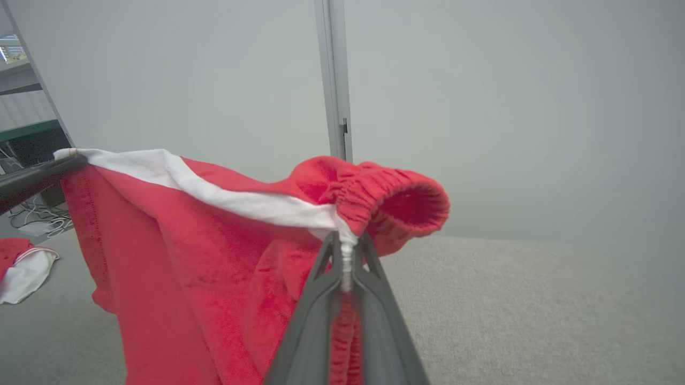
**Question:** distance from camera to the spot at pixel <318, 68>? I need it in millimetres.
**Answer:** 607

**Question:** Please estimate how far the garment at <214, 252> lies from the spot at pixel <90, 142>. I need it in millimetres.
**Answer:** 1137

**Question:** Tell me the distance between the spot at pixel <119, 84> and the spot at pixel <590, 77>. I need it in millimetres.
**Answer:** 1166

**Question:** Compare the spot at pixel <90, 142> with the garment at <214, 252>: which one is closer to the camera?
**Answer:** garment at <214, 252>

**Question:** What distance is the spot at pixel <579, 347> from the camera at? I need it in millimetres.
**Answer:** 236

**Question:** distance from the spot at pixel <514, 108> to the spot at pixel <128, 62>? I need it in millimetres.
**Answer:** 995

**Question:** Tell which is farther away: the spot at pixel <514, 108> or the spot at pixel <119, 84>.
**Answer:** spot at pixel <119, 84>

